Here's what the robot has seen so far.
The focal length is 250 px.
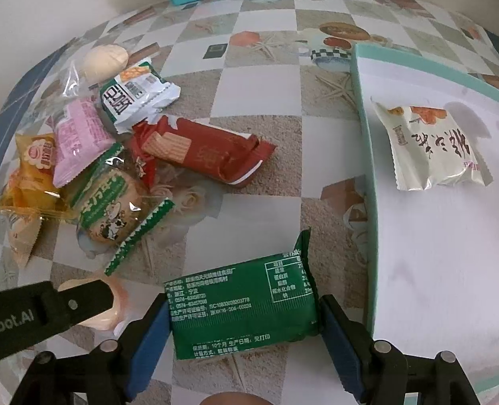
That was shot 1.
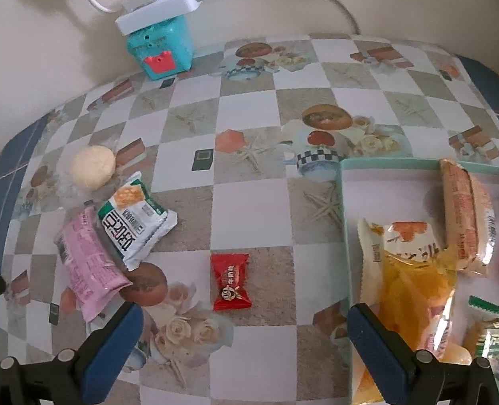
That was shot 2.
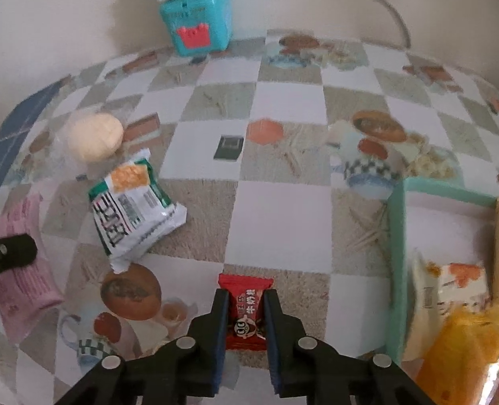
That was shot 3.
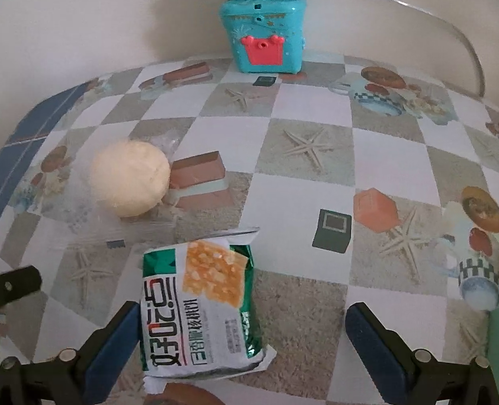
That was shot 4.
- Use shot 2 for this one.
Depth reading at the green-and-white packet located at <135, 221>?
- Approximately 18.5 centimetres.
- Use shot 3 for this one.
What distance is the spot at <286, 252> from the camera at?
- Approximately 14.5 centimetres.
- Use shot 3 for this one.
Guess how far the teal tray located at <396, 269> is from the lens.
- Approximately 11.6 centimetres.
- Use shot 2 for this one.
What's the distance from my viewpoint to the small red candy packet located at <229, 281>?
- Approximately 16.3 centimetres.
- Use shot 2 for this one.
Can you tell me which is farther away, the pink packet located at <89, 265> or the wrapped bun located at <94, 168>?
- The wrapped bun.
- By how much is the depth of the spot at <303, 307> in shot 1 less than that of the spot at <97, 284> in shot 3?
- 5.0 centimetres.
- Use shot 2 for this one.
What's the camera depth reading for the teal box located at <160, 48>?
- Approximately 26.4 centimetres.
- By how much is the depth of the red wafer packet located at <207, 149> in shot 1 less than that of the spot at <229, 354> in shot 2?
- 4.1 centimetres.
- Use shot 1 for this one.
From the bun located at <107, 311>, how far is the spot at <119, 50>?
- Approximately 25.9 centimetres.
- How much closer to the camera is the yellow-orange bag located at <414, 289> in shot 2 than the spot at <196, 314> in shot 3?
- 2.9 centimetres.
